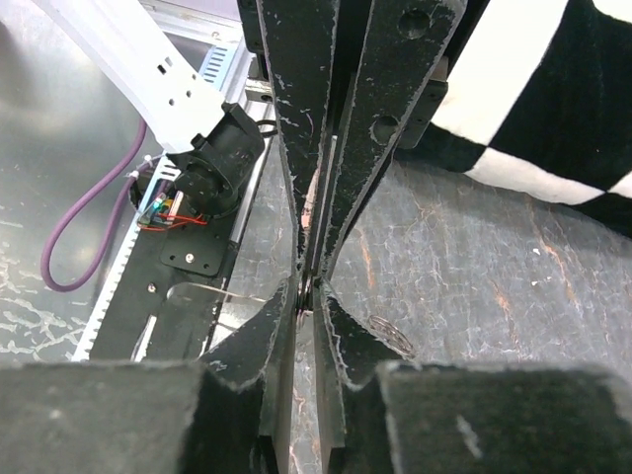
[request] What depth does the camera see the spot at pixel 467,261 at? A rough figure will do.
[reply] 22 inches
[request] How far is the spot at pixel 606,180 from where the picture was taken? A rough figure will do.
[reply] 19 inches
[request] camera to the spot at pixel 412,293 distance pls
A rough figure will do.
[reply] 21 inches
[request] Give the depth of the spot at pixel 69,355 relative to the camera. A rough figure will do.
[reply] 17 inches
[request] From this vantage point, how far off is the spot at pixel 577,198? A rough figure will do.
[reply] 20 inches
[request] What distance is the spot at pixel 528,34 from the camera at? A rough figure will do.
[reply] 16 inches
[request] Estimate how far the spot at pixel 528,34 lies from the spot at pixel 69,355 in the physical scene. A rough figure will do.
[reply] 22 inches
